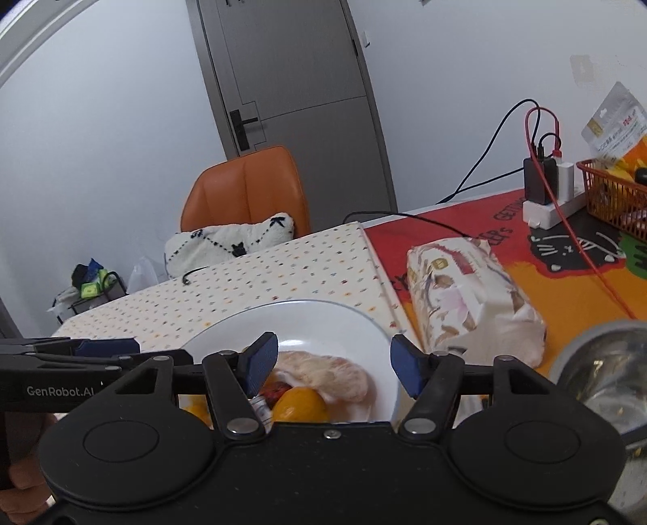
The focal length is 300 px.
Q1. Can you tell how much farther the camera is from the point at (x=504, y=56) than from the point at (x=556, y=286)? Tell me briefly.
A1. Just about 26.3 cm.

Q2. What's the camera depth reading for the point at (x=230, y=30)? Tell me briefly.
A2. Roughly 120.8 cm from the viewpoint.

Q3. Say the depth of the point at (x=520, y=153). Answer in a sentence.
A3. Its depth is about 62.8 cm.

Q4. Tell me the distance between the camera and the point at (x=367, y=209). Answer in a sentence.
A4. It's roughly 179.3 cm from the lens.

